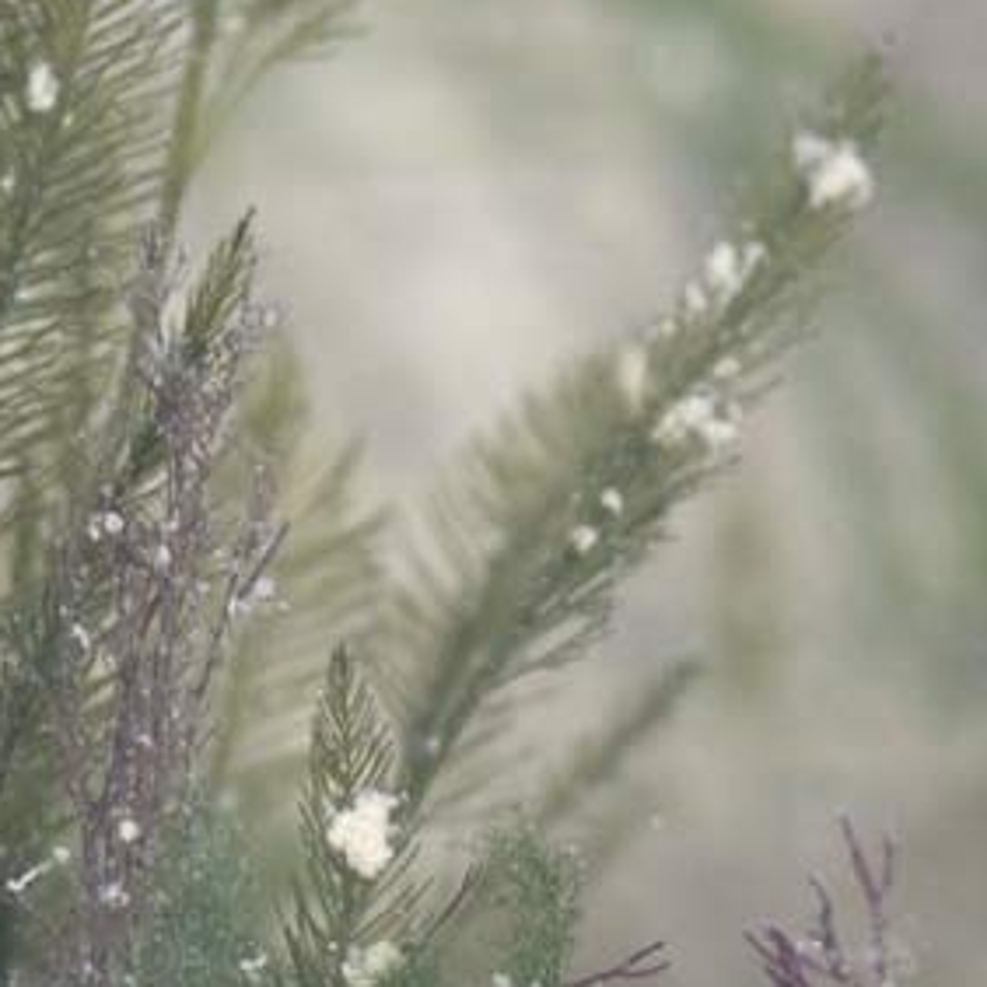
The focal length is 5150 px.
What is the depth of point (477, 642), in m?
0.31
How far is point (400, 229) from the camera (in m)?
0.31
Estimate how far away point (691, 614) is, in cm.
31.6
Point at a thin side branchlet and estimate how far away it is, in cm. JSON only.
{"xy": [624, 446], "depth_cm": 31.2}
